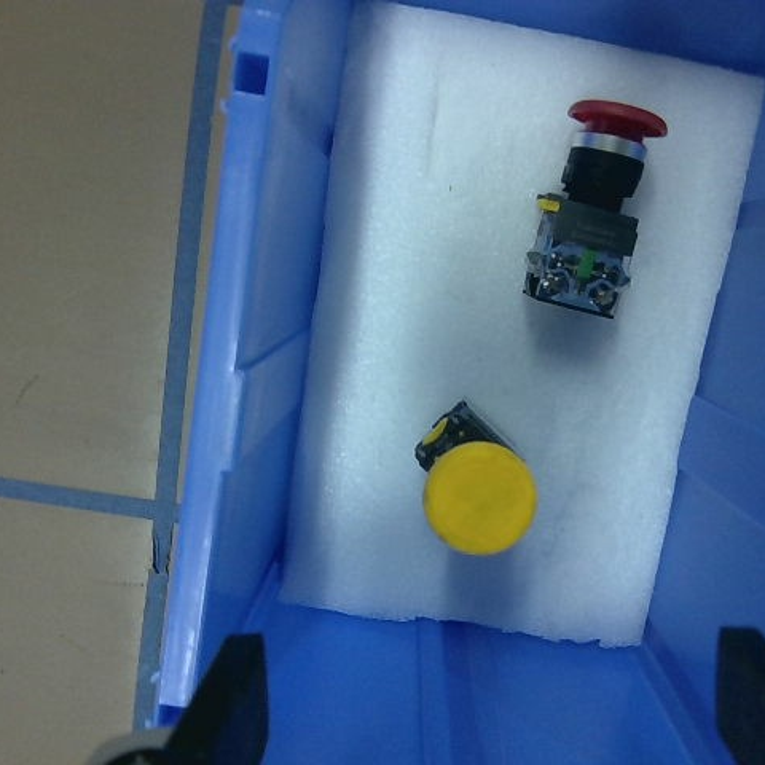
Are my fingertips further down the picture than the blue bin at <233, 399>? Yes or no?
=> Yes
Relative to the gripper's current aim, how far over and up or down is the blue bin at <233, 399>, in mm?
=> Left: 69 millimetres; up: 47 millimetres
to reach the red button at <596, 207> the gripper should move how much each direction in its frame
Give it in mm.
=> Right: 50 millimetres; up: 110 millimetres; forward: 133 millimetres
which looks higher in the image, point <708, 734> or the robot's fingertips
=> The robot's fingertips
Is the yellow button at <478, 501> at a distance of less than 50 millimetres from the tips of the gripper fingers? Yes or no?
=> No
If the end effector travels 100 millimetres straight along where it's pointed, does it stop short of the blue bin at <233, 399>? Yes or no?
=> No
